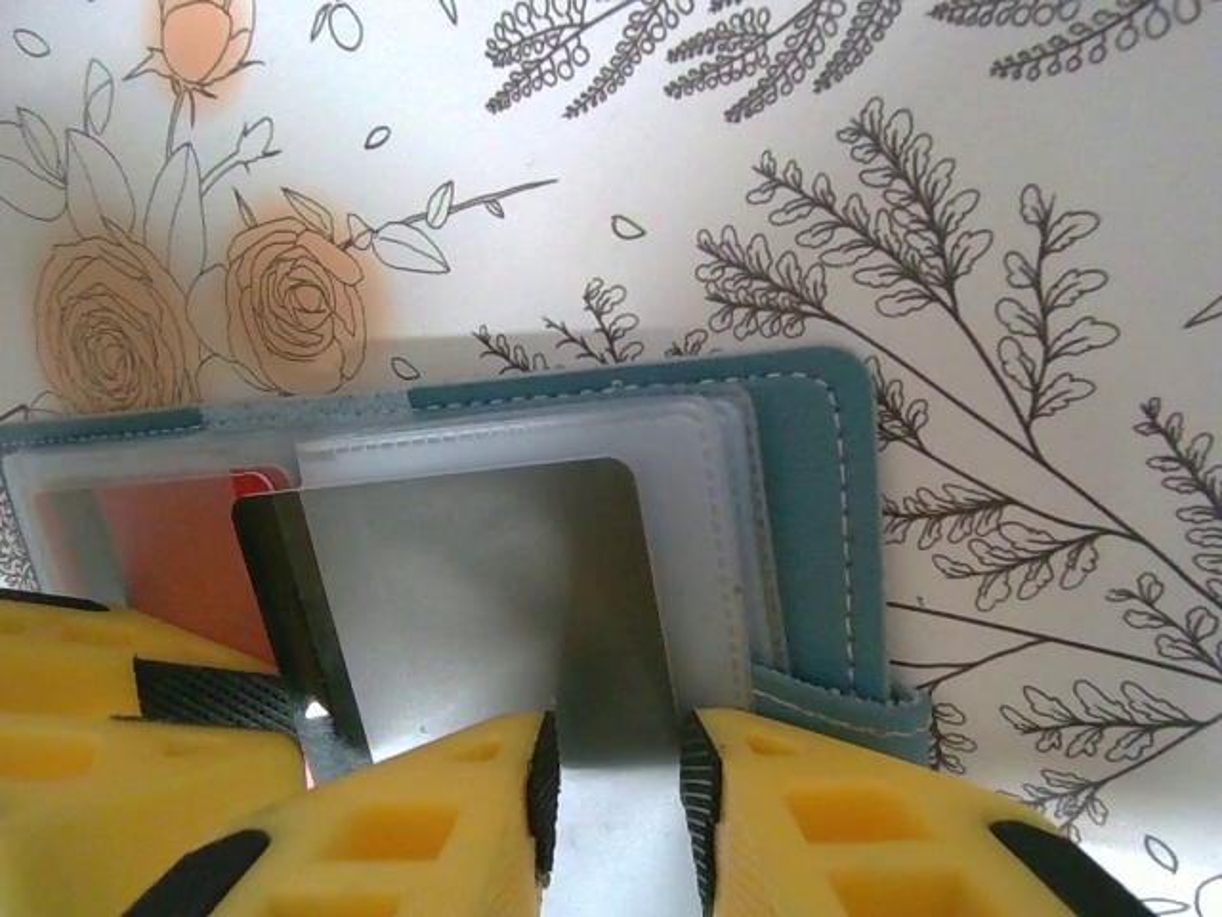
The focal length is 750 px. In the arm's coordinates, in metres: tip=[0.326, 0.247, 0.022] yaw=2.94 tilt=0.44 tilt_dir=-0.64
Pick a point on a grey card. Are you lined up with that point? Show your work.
Grey card: at (476, 595)
Where the gripper would land: (626, 742)
Error right in the image ≈ -0.018 m
Error up in the image ≈ 0.019 m
Image right, in the arm's axes = (cos(yaw), sin(yaw)) = (cos(2.94), sin(2.94)) = (-0.980, 0.200)
Image up, in the arm's axes = (-sin(yaw), cos(yaw)) = (-0.200, -0.980)
Move = error right * image right + error up * image up = -0.018 * (-0.980, 0.200) + 0.019 * (-0.200, -0.980) = (0.014, -0.022) m
Target = tip + move = (0.326, 0.247) + (0.014, -0.022) = (0.340, 0.225) m
Distance to move = sqrt(0.014^2 + (-0.022)^2) = 0.026 m
Lined up (within 0.02 m)? 0.026 >= 0.02, so no
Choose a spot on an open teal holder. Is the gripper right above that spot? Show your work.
Open teal holder: at (829, 516)
Where the gripper would land: (626, 742)
Error right in the image ≈ 0.022 m
Error up in the image ≈ 0.030 m
Image right, in the arm's axes = (cos(yaw), sin(yaw)) = (cos(2.94), sin(2.94)) = (-0.980, 0.200)
Image up, in the arm's axes = (-sin(yaw), cos(yaw)) = (-0.200, -0.980)
Move = error right * image right + error up * image up = 0.022 * (-0.980, 0.200) + 0.030 * (-0.200, -0.980) = (-0.028, -0.025) m
Target = tip + move = (0.326, 0.247) + (-0.028, -0.025) = (0.298, 0.222) m
Distance to move = sqrt((-0.028)^2 + (-0.025)^2) = 0.038 m
Lined up (within 0.02 m)? 0.038 >= 0.02, so no
